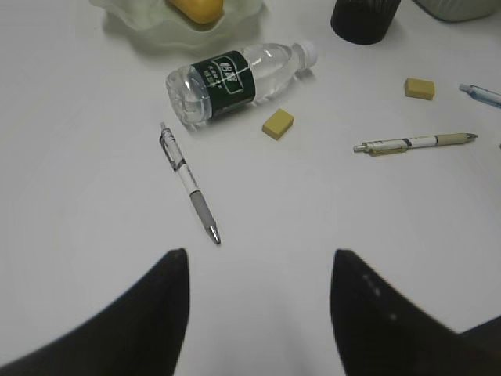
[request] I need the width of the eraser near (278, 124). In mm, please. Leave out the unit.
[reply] 24
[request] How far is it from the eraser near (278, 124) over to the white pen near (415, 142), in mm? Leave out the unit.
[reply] 151
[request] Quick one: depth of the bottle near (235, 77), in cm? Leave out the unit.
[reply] 39.5
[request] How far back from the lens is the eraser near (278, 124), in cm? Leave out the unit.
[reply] 41.8
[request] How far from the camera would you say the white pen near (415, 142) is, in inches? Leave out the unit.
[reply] 16.7
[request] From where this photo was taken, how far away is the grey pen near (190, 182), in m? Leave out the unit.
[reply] 0.372
